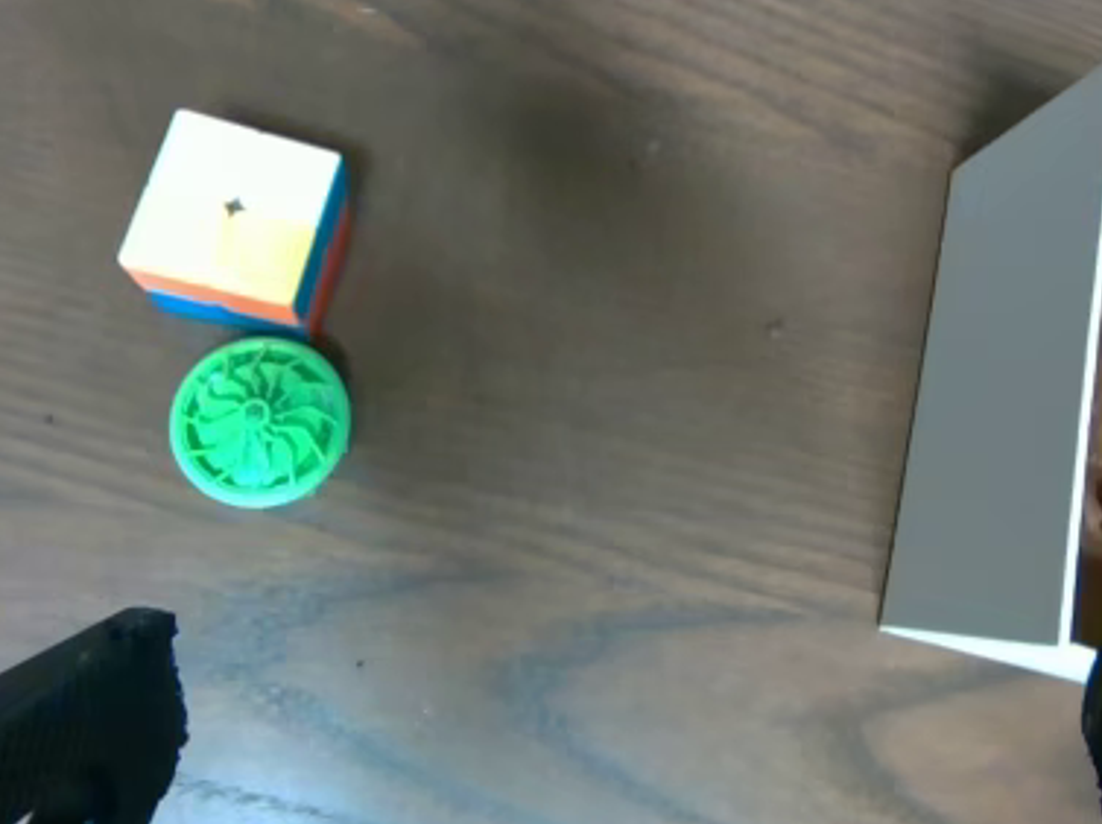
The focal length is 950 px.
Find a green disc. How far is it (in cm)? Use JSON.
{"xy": [258, 401], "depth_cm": 28.4}
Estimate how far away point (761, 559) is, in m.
0.334
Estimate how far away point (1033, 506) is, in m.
0.265
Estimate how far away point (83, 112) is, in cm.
32.0
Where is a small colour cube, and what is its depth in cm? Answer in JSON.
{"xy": [235, 246], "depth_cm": 27.0}
